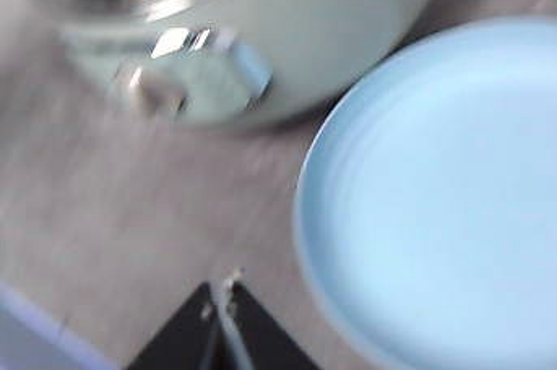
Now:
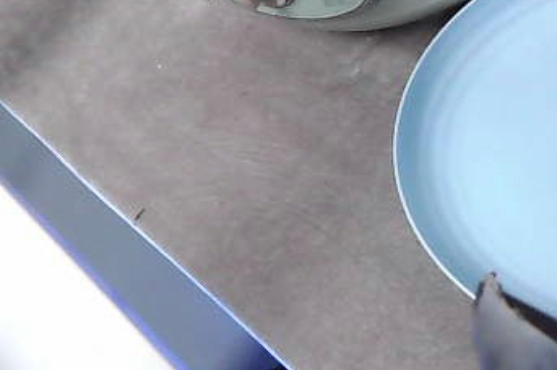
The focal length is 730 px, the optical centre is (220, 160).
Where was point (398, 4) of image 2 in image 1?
[282, 98]
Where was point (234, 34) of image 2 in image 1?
[143, 144]
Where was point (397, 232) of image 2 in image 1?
[310, 310]
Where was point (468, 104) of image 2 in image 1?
[358, 183]
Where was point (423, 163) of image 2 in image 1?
[324, 241]
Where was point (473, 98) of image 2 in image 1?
[362, 177]
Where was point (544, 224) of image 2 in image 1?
[439, 284]
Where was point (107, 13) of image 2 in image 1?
[21, 137]
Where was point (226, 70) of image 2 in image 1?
[138, 177]
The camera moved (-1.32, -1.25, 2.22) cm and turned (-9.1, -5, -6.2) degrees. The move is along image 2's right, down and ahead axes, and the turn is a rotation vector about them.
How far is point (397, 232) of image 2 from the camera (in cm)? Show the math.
Same point in image 1: (310, 310)
Lens distortion: small
Corrected for the turn = (310, 310) rotated by (9.1, 5, 6.2) degrees = (362, 206)
Shift in x = 362 - 397 = -35 px
Pixels from centre = 362 - 220 = 142 px
Depth = (focal length · move right - pixels from centre · move ahead) / shift = (730 · (-1.32) - 142 · 2.22) / (-35) = (-963.6 - 315.24) / (-35) = -1278.84 / (-35) = 36.5 cm
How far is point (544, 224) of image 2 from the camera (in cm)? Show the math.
Same point in image 1: (439, 284)
Lens distortion: small
Corrected for the turn = (439, 284) rotated by (9.1, 5, 6.2) degrees = (497, 196)
Shift in x = 497 - 544 = -47 px
Pixels from centre = 497 - 220 = 277 px
Depth = (focal length · move right - pixels from centre · move ahead) / shift = (730 · (-1.32) - 277 · 2.22) / (-47) = (-963.6 - 614.94) / (-47) = -1578.54 / (-47) = 33.6 cm
